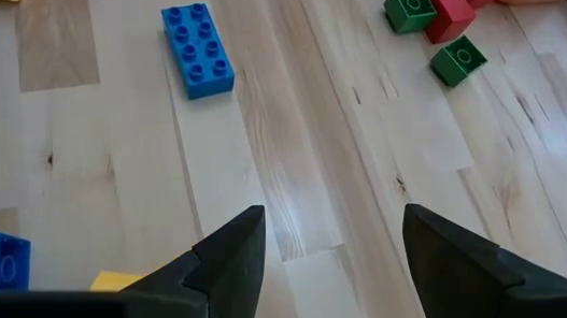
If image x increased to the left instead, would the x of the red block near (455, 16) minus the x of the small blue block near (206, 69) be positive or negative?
negative
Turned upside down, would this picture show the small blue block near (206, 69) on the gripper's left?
no
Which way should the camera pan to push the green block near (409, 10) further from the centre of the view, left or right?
left
